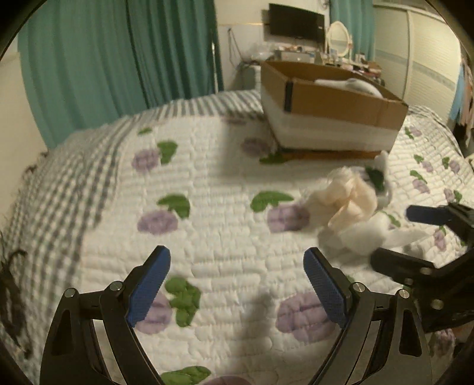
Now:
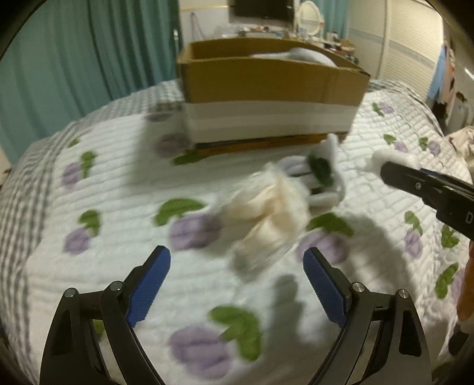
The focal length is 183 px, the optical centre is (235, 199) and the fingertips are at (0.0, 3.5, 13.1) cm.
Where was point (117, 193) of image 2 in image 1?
[205, 181]
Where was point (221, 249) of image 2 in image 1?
[312, 232]
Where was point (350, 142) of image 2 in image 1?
[390, 160]
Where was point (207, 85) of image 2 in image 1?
[303, 103]
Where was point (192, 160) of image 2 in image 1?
[277, 162]
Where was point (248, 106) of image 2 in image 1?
[328, 123]
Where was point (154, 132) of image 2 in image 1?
[237, 134]
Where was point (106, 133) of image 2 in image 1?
[184, 128]
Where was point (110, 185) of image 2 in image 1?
[196, 174]
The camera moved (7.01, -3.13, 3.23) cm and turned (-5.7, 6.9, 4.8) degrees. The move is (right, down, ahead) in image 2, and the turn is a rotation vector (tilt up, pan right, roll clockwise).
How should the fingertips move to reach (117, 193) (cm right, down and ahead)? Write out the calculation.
In image 1: (205, 181)
Lens distortion: too large to triangulate
Estimated depth ~ 17.8 cm
Right of the camera ~ -13.4 cm
Down from the camera ~ -0.7 cm
Offset = (right, down, depth) - fingertips = (-13.4, -0.7, 17.8) - (0.0, 3.5, 13.1) = (-13.4, -4.2, 4.7) cm
Is that point where the fingertips would close? no
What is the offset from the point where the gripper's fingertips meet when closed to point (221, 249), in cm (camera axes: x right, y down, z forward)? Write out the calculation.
In image 1: (312, 232)
Lens distortion: too large to triangulate
Estimated depth ~ 14.7 cm
Right of the camera ~ -1.2 cm
Down from the camera ~ 4.2 cm
Offset = (right, down, depth) - fingertips = (-1.2, 4.2, 14.7) - (0.0, 3.5, 13.1) = (-1.2, 0.7, 1.6) cm
Is that point where the fingertips would close? maybe
